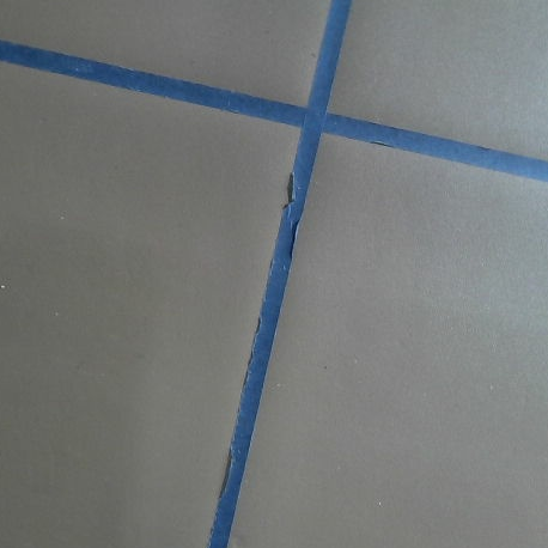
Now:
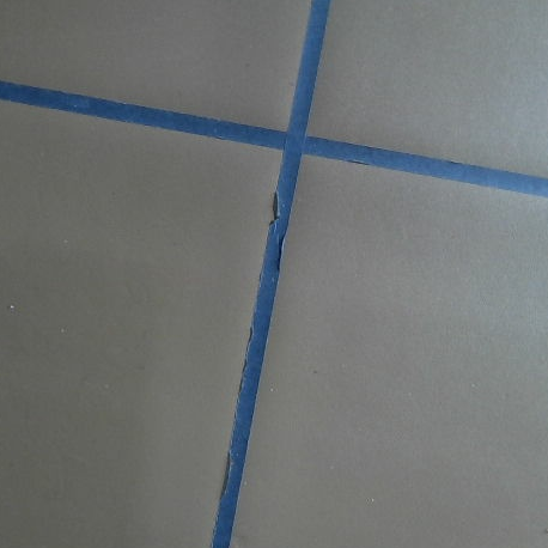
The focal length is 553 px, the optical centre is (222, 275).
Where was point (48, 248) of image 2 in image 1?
[43, 224]
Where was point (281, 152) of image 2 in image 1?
[299, 130]
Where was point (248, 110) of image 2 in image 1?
[265, 82]
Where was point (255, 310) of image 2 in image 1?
[264, 299]
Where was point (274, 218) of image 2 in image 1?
[289, 201]
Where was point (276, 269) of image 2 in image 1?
[289, 257]
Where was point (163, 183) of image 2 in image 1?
[170, 159]
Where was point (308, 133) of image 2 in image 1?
[329, 110]
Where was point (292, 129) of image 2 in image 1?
[312, 105]
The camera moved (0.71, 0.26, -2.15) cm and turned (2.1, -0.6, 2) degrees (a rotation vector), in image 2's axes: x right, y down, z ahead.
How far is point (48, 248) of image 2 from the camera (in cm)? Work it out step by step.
Same point in image 1: (43, 224)
Lens distortion: small
Without the rotation = (43, 224) rotated by (-2.1, 0.6, -2) degrees = (49, 251)
Disparity in y = 251 - 248 = 3 px, too small to triangulate
Depth by eye ~ 30.6 cm
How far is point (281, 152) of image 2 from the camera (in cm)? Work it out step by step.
Same point in image 1: (299, 130)
Lens distortion: small
Without the rotation = (299, 130) rotated by (-2.1, 0.6, -2) degrees = (299, 149)
Disparity in x = 299 - 281 = 18 px
Pixels from centre = 299 - 222 = 77 px
Depth = (focal length * move right - pixels from centre * move ahead) / disparity = (553 * 0.71 - 77 * (-2.15)) / 18 = (392.63 - (-165.55)) / 18 = 558.18 / 18 = 31.0 cm
